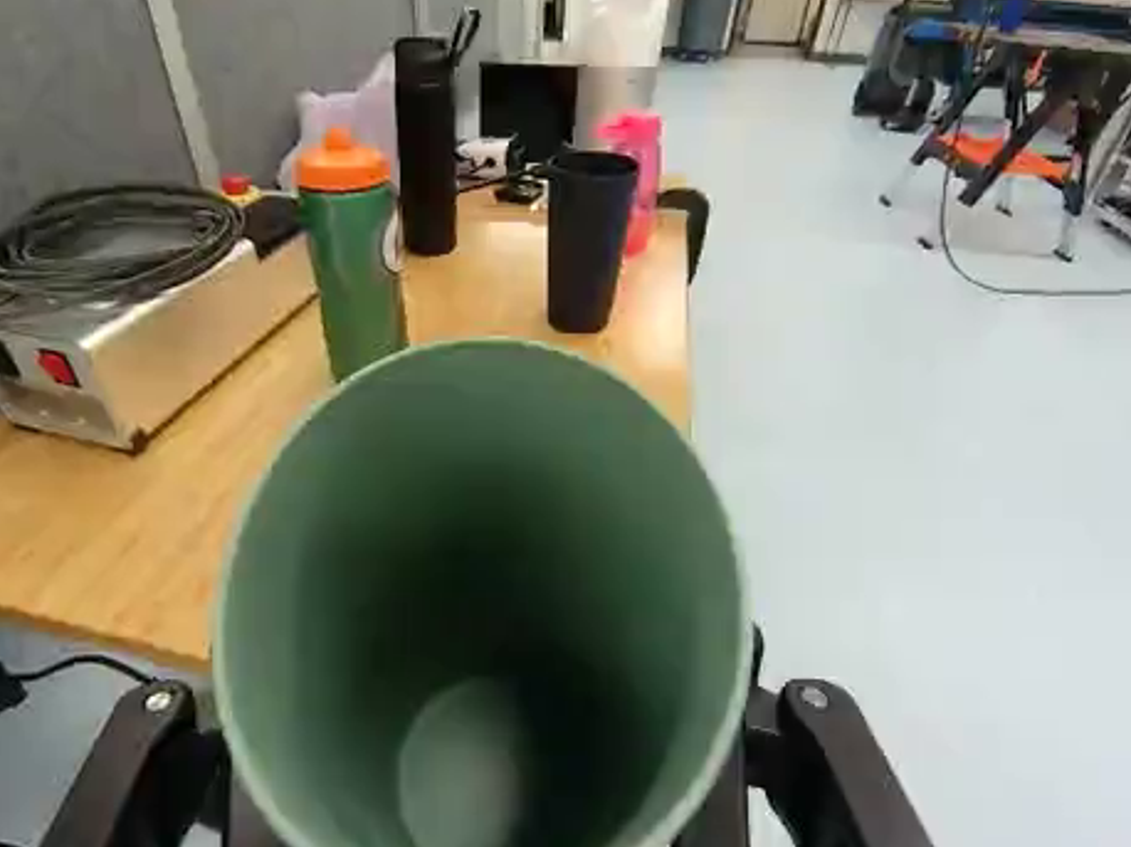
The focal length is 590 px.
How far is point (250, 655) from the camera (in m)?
0.087
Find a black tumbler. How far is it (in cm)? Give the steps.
Position in the image: (593, 250)
Edge pixels: (593, 151), (593, 332)
Size in pixels = 332 - 151 = 181 px
True size ≈ 17.7 cm
Distance from the camera = focal length * true size / size in pixels = 590 * 17.7 / 181 = 57.7 cm
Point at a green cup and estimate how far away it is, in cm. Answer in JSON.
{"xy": [482, 623], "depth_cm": 18.0}
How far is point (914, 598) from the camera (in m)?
1.204
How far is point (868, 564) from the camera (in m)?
1.273
